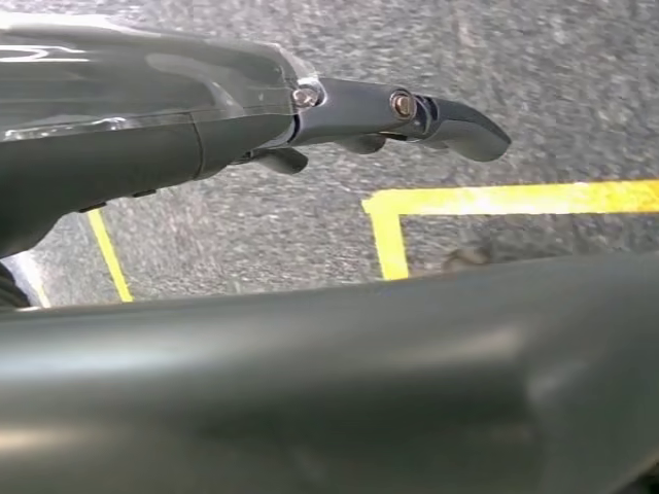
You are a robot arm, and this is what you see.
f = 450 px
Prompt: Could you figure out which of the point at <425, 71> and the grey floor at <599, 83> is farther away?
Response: That's the point at <425, 71>.

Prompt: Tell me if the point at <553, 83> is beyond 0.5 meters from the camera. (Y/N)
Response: N

